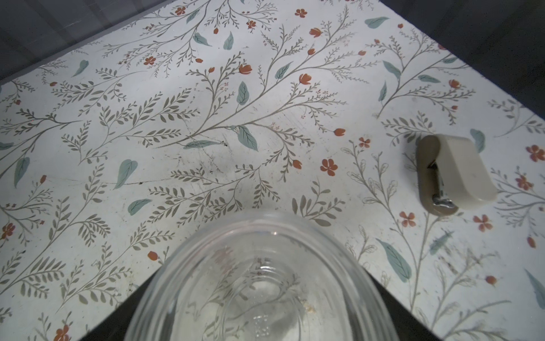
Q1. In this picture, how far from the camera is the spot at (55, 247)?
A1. 178 mm.

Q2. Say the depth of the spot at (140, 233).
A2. 179 mm.

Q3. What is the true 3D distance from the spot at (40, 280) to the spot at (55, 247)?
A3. 26 mm.

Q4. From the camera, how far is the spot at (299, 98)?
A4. 222 mm.

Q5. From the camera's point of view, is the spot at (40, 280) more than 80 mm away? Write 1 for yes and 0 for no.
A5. 1

